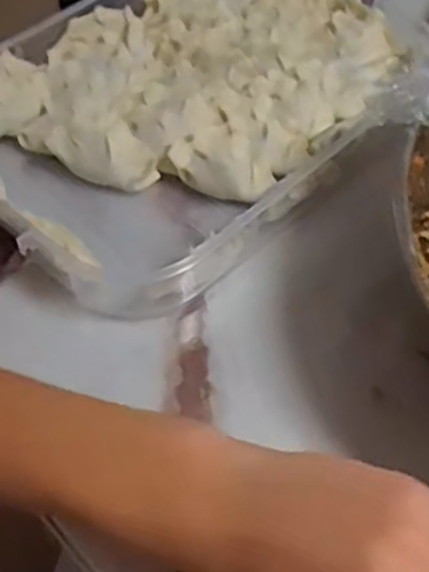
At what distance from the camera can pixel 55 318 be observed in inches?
17.03

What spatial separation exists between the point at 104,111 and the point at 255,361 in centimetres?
18.4

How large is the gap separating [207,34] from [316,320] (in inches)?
8.38

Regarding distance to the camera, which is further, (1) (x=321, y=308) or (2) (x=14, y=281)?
(1) (x=321, y=308)

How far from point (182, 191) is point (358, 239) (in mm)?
121

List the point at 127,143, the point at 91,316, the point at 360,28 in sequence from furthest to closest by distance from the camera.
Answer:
the point at 360,28
the point at 127,143
the point at 91,316

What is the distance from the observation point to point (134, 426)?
1.025 feet

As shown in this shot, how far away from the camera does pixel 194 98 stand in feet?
1.666

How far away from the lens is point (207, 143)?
0.478 metres

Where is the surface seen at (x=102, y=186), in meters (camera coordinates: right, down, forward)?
(-0.068, -0.060, 0.478)

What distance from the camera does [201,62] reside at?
0.530 meters

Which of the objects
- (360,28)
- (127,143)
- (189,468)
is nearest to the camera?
(189,468)

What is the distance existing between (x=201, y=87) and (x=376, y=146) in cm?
12.1

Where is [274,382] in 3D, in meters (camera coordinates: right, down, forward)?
(0.037, 0.060, 0.476)

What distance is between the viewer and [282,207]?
451 millimetres

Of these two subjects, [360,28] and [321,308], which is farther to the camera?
[360,28]

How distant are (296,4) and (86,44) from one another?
0.520 ft

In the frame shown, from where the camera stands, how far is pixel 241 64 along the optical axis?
52.5cm

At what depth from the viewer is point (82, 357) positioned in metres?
0.421

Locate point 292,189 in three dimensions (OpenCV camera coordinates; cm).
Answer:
(4.4, -5.5, 44.3)

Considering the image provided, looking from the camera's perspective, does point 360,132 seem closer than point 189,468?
No

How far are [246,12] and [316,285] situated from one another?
8.51 inches

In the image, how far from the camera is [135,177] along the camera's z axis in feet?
1.540
